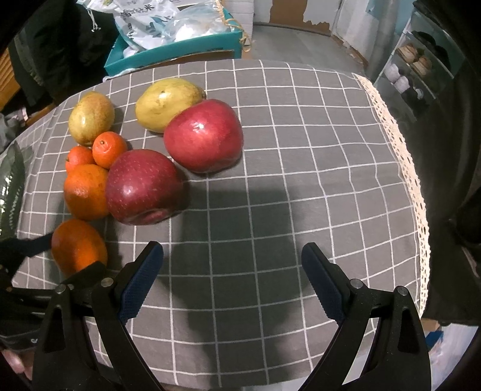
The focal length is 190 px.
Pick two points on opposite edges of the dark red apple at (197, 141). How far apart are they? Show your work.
Physical span ≈ 6.6 cm
Opposite edges: (170, 155), (239, 122)
Span in the image = √((239 − 170)² + (155 − 122)²) = 76 px
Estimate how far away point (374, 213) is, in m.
0.164
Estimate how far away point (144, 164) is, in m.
0.130
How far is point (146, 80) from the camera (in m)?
0.219
